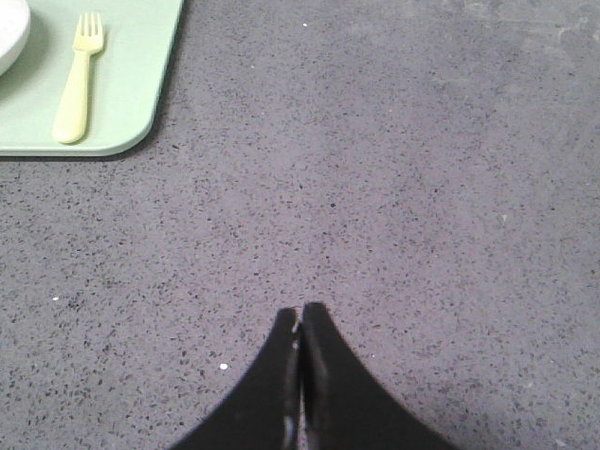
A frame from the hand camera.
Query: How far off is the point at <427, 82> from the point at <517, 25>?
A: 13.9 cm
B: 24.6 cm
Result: A: 13.9 cm
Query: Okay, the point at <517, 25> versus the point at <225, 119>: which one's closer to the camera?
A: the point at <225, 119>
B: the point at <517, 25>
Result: A: the point at <225, 119>
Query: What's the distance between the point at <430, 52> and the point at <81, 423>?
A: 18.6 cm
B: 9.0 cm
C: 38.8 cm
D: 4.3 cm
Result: C: 38.8 cm
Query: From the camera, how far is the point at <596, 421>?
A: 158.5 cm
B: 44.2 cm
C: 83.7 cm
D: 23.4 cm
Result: D: 23.4 cm
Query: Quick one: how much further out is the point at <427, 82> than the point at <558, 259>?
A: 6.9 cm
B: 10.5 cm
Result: B: 10.5 cm
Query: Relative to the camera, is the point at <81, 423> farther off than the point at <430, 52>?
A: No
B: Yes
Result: A: No
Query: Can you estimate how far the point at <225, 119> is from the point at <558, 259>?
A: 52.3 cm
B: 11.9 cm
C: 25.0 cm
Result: C: 25.0 cm
